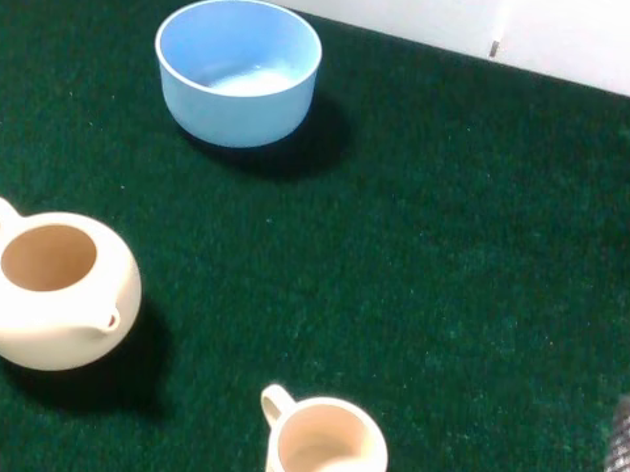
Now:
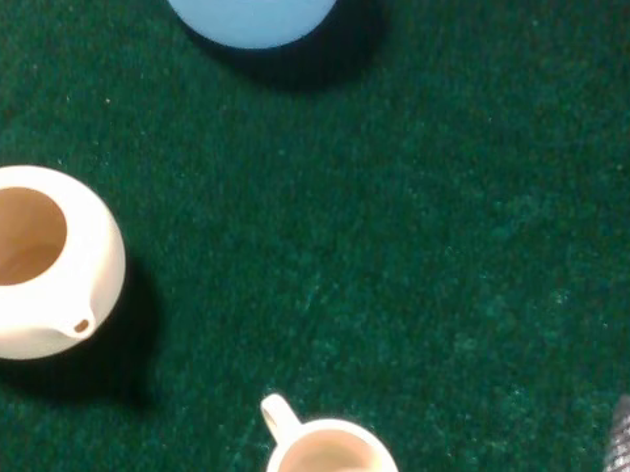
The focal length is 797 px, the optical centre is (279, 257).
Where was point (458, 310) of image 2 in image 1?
[425, 334]
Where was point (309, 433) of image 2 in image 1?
[303, 408]
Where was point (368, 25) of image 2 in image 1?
[333, 133]
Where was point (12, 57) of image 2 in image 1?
[42, 158]
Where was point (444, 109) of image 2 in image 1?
[400, 189]
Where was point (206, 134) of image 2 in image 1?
[204, 209]
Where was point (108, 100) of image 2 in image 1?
[122, 187]
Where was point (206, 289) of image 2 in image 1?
[208, 322]
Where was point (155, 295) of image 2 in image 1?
[164, 328]
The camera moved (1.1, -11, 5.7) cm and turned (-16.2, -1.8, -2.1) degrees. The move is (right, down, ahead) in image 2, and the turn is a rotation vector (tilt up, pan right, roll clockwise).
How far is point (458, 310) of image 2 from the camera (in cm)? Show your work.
In image 1: (425, 334)
Lens distortion: small
With the camera's turn undone = (425, 334) rotated by (16.2, 1.8, 2.1) degrees = (454, 112)
Disparity in y = 112 - 310 = -198 px
Pixels from centre = 112 - 257 = -145 px
Depth = (focal length × move down - pixels from centre × move ahead) / disparity = (797 × (-11) - (-145) × 5.7) / (-198) = (-8767 - (-826.5)) / (-198) = -7940.5 / (-198) = 40.1 cm
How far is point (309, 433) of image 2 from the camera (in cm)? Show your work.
In image 1: (303, 408)
Lens distortion: small
With the camera's turn undone = (303, 408) rotated by (16.2, 1.8, 2.1) degrees = (326, 182)
Disparity in y = 182 - 433 = -251 px
Pixels from centre = 182 - 257 = -75 px
Depth = (focal length × move down - pixels from centre × move ahead) / disparity = (797 × (-11) - (-75) × 5.7) / (-251) = (-8767 - (-427.5)) / (-251) = -8339.5 / (-251) = 33.2 cm
